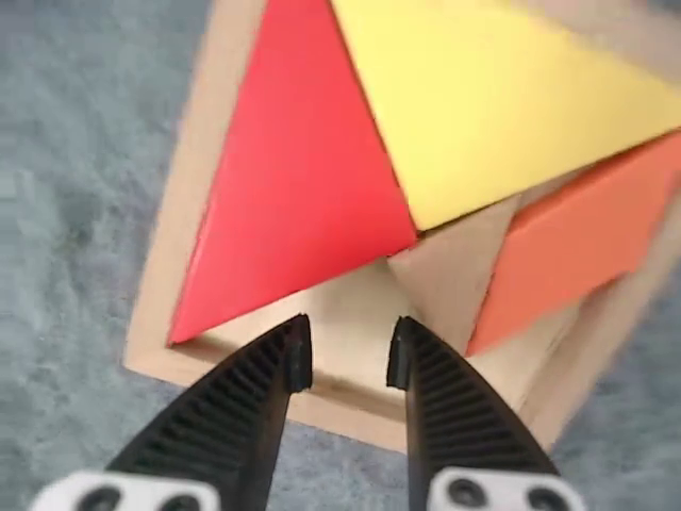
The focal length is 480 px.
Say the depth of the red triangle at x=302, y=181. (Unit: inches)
Roughly 4.3 in.
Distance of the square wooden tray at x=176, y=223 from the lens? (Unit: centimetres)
11.3 cm.
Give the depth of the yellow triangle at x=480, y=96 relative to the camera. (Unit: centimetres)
Somewhere near 10.4 cm.
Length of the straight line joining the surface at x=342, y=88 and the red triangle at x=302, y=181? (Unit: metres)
Somewhere around 0.022 m.
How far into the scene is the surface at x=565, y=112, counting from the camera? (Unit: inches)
I'd estimate 4.2 in.
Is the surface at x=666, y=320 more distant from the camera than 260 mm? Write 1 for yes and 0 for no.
0
